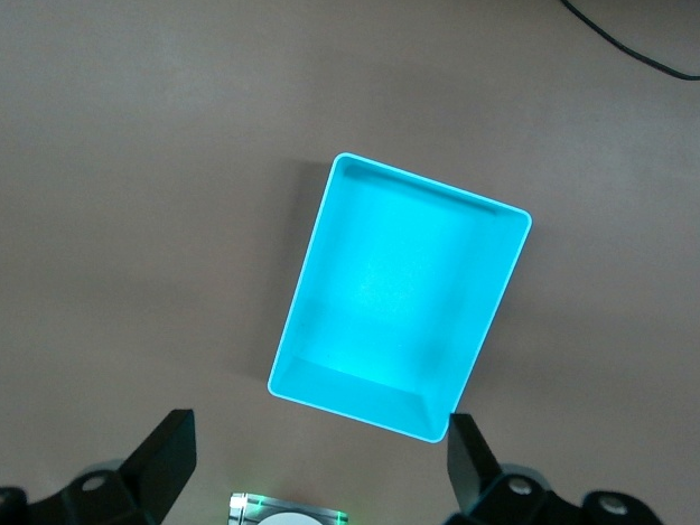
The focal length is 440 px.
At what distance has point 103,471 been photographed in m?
0.11

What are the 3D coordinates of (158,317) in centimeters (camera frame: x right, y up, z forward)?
(-28.7, -8.2, 65.0)

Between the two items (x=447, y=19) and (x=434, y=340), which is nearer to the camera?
(x=447, y=19)

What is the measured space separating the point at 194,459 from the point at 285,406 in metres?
0.55

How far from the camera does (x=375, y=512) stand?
0.71 meters

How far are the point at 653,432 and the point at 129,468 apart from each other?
78.9 cm

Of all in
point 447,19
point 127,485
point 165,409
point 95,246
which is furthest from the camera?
point 165,409

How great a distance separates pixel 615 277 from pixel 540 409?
228mm

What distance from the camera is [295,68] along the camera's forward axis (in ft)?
1.85

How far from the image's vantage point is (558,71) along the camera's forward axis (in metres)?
0.55

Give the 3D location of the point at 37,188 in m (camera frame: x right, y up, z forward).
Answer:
(-0.443, 0.105, 0.613)

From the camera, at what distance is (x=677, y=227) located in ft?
1.94

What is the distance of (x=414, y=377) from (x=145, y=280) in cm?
42.7

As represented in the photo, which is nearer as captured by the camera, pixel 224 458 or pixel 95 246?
pixel 95 246

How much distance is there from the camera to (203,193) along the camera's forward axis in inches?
23.85

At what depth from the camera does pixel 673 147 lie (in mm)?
567

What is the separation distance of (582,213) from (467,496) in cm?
56.7

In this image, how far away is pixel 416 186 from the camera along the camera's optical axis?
0.58 m

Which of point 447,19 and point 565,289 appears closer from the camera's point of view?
point 447,19

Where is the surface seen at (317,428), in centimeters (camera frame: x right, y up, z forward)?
(-5.1, -26.1, 68.1)

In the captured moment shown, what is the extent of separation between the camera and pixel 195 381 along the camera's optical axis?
0.67m

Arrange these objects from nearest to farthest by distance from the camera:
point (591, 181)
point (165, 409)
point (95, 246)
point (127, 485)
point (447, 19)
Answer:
point (127, 485) < point (447, 19) < point (591, 181) < point (95, 246) < point (165, 409)

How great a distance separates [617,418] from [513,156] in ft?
1.43
